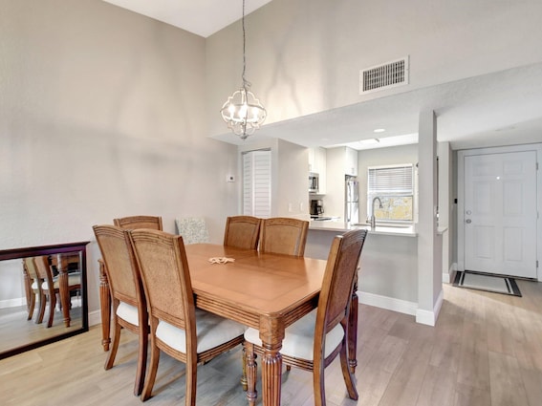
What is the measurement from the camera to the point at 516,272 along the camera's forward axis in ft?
15.0

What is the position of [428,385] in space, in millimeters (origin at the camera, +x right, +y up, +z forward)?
(1060, -1234, 1913)

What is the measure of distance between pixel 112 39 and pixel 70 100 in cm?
87

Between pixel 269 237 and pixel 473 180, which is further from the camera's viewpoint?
pixel 473 180

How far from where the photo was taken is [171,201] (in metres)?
3.48

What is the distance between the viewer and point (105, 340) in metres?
2.23

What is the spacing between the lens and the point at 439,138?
4173 millimetres

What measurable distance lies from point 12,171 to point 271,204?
9.44 feet

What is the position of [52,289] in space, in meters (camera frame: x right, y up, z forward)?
(-2.07, -0.82, 2.50)

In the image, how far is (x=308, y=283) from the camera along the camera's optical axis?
1.61m

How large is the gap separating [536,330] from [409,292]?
1092 mm

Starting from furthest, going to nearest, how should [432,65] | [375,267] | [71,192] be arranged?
[375,267], [71,192], [432,65]

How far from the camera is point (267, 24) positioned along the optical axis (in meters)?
3.18

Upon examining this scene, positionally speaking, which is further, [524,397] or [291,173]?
[291,173]

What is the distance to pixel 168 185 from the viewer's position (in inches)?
136

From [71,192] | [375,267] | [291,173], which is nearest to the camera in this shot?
[71,192]

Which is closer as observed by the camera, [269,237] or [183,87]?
[269,237]

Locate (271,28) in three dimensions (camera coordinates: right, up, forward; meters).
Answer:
(0.00, 1.99, 3.14)

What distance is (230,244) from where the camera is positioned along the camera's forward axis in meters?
2.88

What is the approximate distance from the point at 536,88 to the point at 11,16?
14.6 feet

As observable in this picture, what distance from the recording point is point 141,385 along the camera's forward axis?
1753 millimetres

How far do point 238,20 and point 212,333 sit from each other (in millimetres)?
3613

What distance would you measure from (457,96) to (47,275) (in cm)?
404
